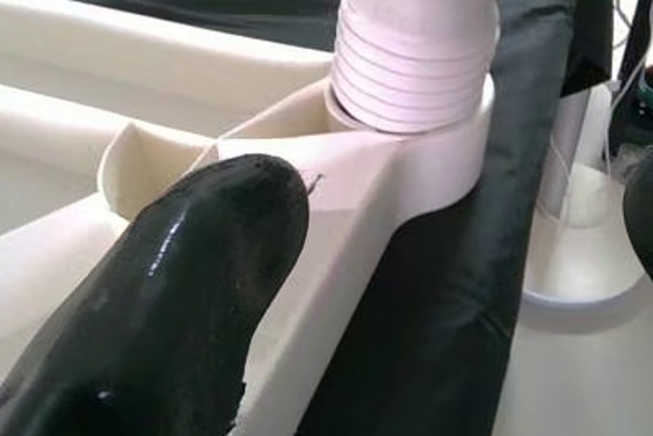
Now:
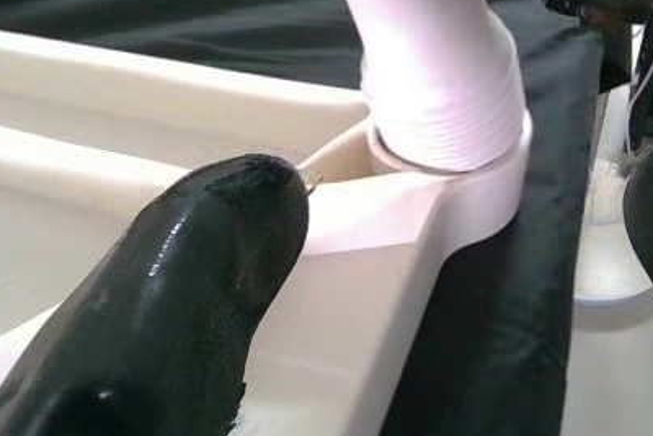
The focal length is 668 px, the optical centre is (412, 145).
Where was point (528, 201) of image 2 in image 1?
[485, 172]
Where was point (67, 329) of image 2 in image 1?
on the gripper
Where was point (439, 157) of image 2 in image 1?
[396, 117]
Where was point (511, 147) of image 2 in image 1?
[468, 111]
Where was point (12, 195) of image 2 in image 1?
out of view
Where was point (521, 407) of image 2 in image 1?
[461, 373]
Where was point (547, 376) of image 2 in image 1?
[491, 344]
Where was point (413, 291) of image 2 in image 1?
[357, 251]
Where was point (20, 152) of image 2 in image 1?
out of view
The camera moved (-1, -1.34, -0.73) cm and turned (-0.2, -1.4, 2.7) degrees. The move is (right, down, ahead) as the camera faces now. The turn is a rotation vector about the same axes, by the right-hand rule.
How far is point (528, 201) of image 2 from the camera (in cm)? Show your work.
Same point in image 1: (485, 172)
Lens distortion: small
Corrected for the turn = (485, 172) rotated by (0.2, 1.4, -2.7) degrees = (503, 166)
Disparity in y = 166 - 201 = -35 px
Pixels from centre = 166 - 145 = 21 px
Depth = (focal length * move down - pixels from centre * move ahead) / disparity = (668 * (-1.34) - 21 * (-0.73)) / (-35) = (-895.12 - (-15.33)) / (-35) = -879.79 / (-35) = 25.1 cm
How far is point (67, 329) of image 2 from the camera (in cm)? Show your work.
Same point in image 1: it moves with the camera, so can't triangulate
Estimated depth: about 6.1 cm
